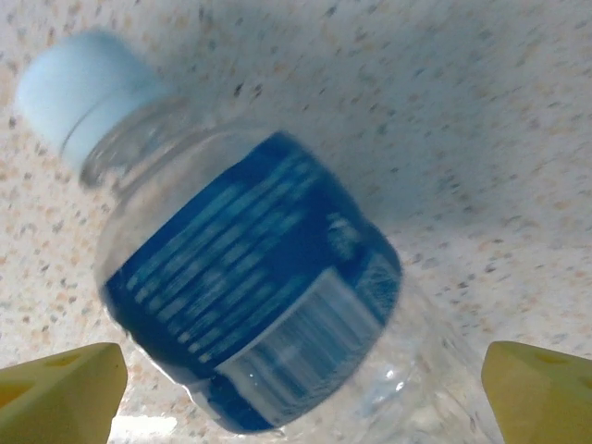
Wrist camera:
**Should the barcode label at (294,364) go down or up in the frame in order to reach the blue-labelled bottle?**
up

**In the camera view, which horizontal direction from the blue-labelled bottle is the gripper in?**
right

